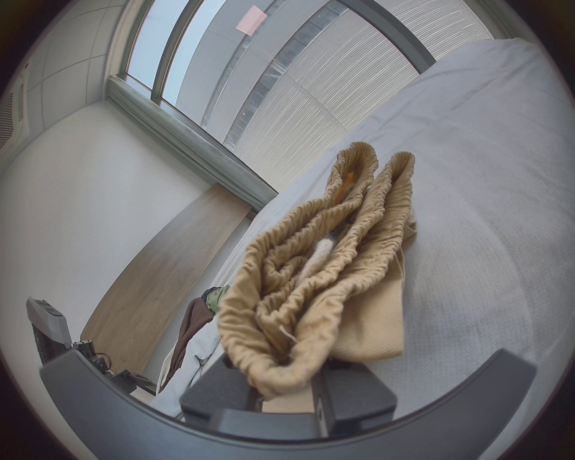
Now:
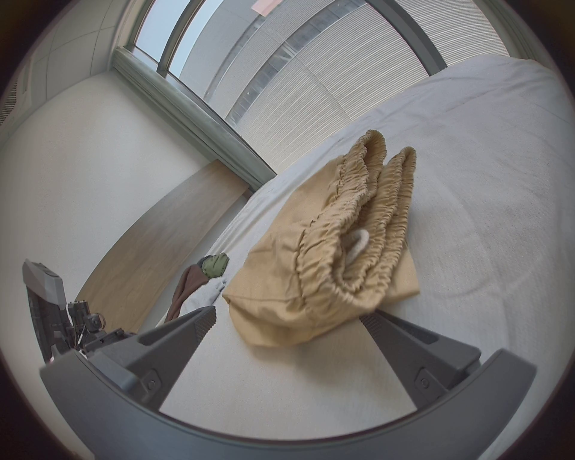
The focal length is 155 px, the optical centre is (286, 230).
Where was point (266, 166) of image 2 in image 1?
[266, 186]
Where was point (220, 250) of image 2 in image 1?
[224, 281]
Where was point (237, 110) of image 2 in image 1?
[234, 131]
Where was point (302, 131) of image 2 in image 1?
[299, 147]
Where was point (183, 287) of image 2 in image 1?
[188, 324]
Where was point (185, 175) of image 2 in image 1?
[187, 201]
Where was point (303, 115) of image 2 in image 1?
[299, 131]
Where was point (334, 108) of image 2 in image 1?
[329, 120]
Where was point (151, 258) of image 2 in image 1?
[158, 288]
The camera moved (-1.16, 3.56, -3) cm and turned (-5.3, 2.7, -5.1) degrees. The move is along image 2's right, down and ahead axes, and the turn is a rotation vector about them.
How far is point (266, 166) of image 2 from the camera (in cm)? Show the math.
Same point in image 1: (266, 186)
Lens distortion: small
Corrected for the turn = (266, 186) rotated by (5.3, -2.7, 5.1) degrees = (263, 168)
Shift in x = 263 - 266 = -3 px, too small to triangulate
Depth by eye ~ 117.7 cm
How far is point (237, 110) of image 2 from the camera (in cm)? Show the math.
Same point in image 1: (234, 131)
Lens distortion: too large to triangulate
Depth by eye ~ 101.1 cm
